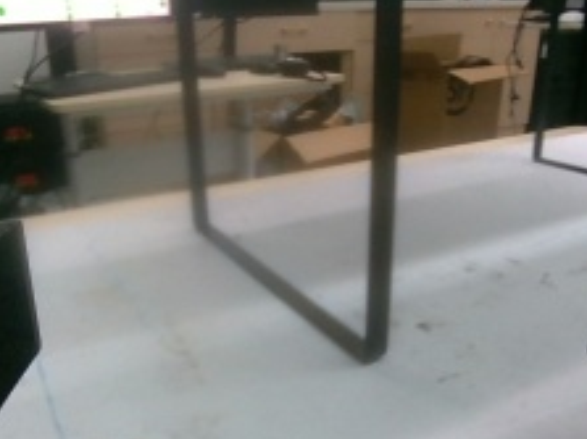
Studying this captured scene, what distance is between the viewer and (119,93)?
4.287 feet

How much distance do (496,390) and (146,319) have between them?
0.162 metres

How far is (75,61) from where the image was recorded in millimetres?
1598

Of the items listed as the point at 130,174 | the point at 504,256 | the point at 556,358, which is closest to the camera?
the point at 556,358

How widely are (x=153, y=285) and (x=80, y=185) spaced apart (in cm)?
149.7

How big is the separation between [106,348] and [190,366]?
1.68 inches

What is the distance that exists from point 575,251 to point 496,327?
0.121 m

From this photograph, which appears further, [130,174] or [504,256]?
[130,174]

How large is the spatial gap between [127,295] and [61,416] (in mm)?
96

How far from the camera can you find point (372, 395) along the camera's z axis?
0.751 ft

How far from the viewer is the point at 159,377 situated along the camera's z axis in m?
0.237

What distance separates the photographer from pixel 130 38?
2360 millimetres

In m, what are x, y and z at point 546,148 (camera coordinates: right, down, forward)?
(0.265, -0.075, 0.620)

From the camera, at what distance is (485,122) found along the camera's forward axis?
283.3 cm

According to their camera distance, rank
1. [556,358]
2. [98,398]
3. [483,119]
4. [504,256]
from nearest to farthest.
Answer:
[98,398], [556,358], [504,256], [483,119]

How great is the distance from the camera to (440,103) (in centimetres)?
283.5

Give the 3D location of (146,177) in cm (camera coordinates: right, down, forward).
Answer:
(-47.4, -13.5, 180.1)

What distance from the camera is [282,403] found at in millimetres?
224

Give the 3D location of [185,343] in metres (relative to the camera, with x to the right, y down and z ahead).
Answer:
(-0.050, 0.057, 0.261)

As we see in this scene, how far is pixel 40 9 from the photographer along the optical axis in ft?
4.718

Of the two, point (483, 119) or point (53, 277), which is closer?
point (53, 277)

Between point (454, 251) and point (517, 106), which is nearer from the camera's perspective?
point (454, 251)

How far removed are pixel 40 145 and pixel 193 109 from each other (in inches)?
93.71
